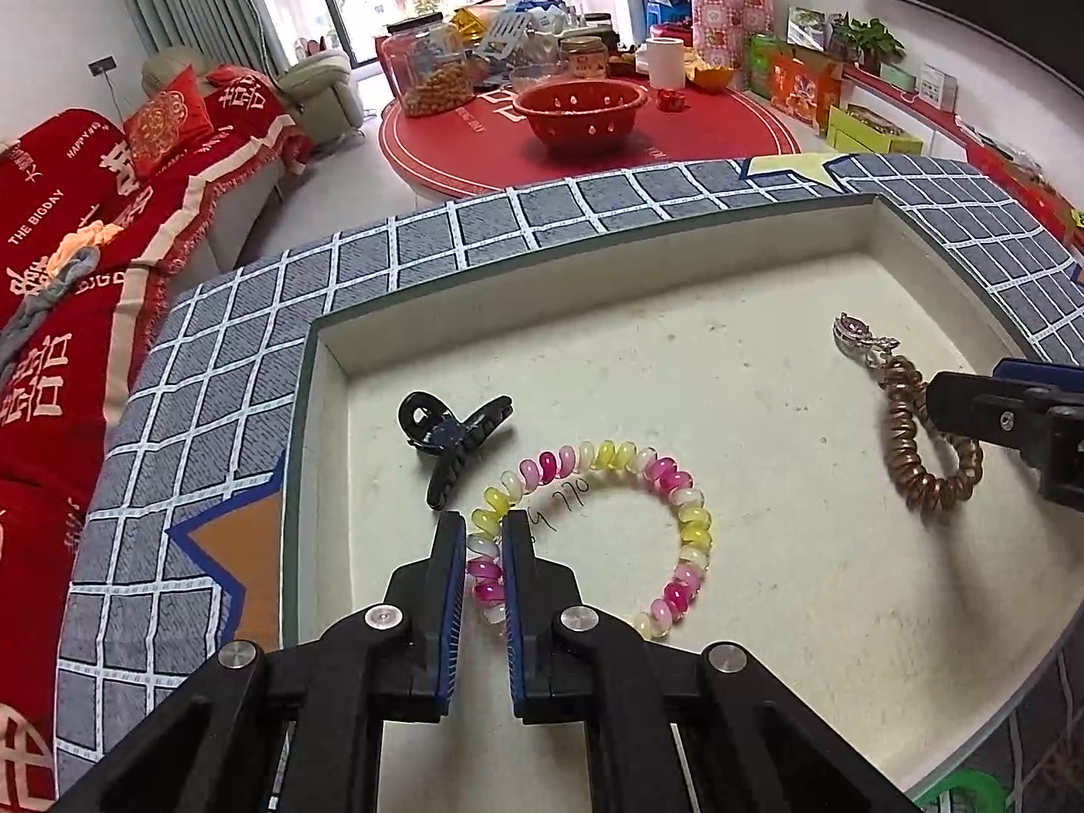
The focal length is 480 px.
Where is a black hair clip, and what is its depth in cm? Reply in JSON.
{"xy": [431, 427], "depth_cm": 15.3}
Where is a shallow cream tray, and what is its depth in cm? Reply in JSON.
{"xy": [680, 337], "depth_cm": 17.8}
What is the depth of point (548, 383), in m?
0.178
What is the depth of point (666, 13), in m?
1.918
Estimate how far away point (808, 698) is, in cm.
9.0
